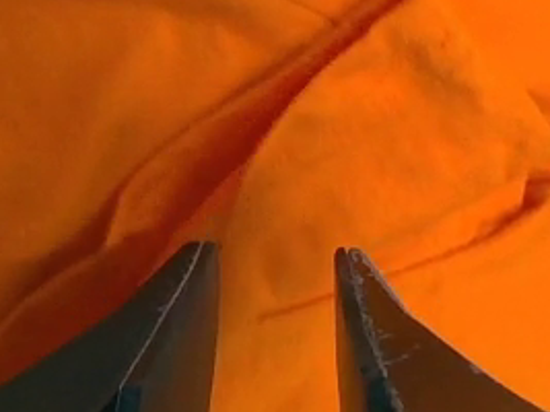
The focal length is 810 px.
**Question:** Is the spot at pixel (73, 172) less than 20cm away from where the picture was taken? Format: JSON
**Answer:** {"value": true}

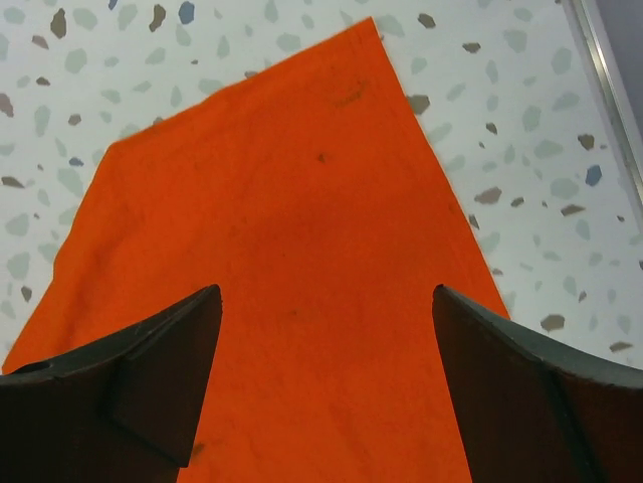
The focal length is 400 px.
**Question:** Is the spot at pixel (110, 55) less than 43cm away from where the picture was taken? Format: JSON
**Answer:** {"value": true}

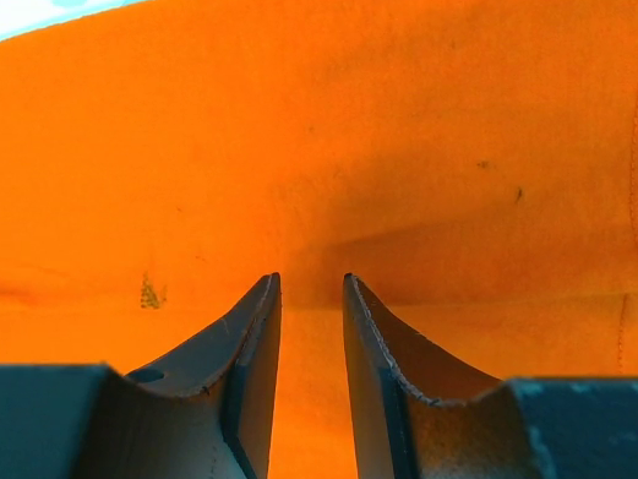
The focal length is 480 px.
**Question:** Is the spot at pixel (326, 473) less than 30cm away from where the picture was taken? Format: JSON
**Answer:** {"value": true}

